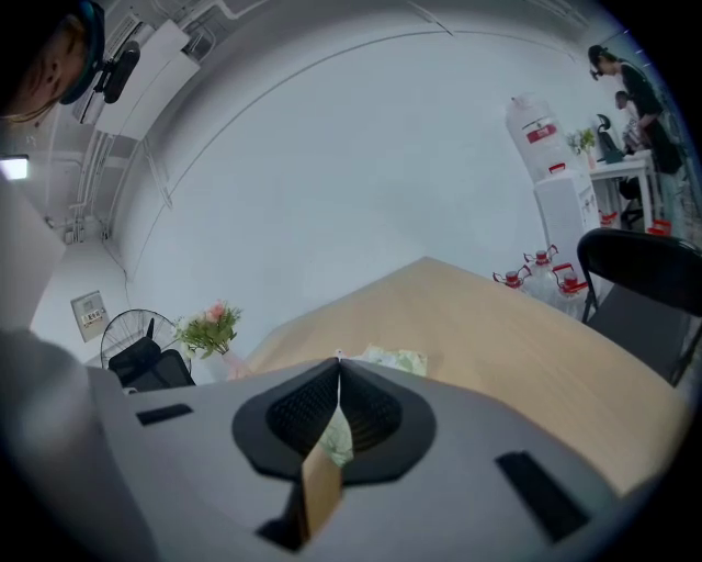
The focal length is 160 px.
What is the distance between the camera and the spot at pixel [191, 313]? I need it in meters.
1.154 m
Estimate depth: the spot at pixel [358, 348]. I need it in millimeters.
384 mm
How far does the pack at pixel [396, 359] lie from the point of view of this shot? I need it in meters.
0.209 m
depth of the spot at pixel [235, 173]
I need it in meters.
0.798 m
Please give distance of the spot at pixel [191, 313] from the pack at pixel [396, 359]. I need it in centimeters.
173.6 cm
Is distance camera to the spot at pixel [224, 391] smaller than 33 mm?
No
